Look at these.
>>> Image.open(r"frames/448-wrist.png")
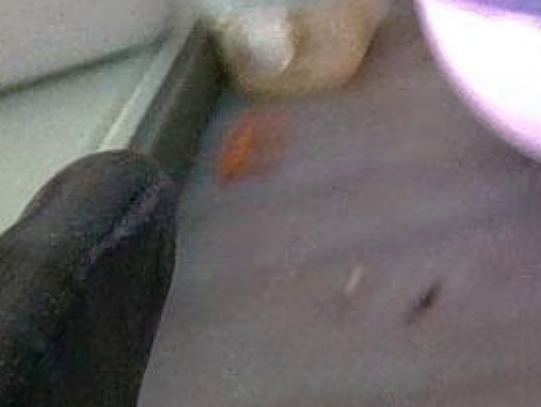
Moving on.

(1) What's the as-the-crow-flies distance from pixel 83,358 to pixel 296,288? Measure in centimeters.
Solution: Roughly 13.7 cm.
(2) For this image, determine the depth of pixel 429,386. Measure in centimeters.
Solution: Roughly 17.1 cm.
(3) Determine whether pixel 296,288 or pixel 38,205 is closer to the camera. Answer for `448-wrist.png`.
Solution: Pixel 38,205 is closer to the camera.
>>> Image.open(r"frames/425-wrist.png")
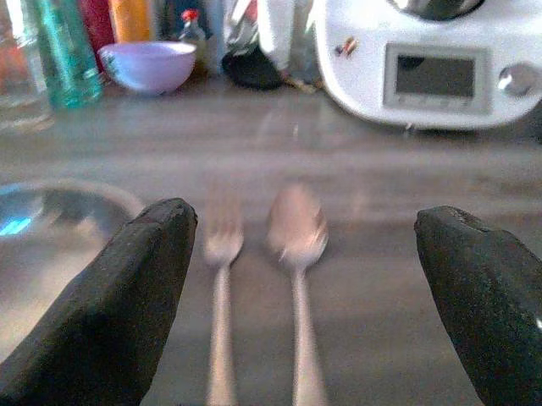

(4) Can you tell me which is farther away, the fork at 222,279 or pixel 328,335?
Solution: the fork at 222,279
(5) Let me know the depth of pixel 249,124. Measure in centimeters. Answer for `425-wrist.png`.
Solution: About 44.5 cm from the camera.
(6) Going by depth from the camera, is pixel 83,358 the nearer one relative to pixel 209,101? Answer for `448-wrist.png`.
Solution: yes
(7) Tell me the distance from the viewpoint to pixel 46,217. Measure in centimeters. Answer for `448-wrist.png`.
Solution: 8.2 cm from the camera.
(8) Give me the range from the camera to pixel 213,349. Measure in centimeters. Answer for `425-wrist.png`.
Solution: I'd say 15.7 cm.
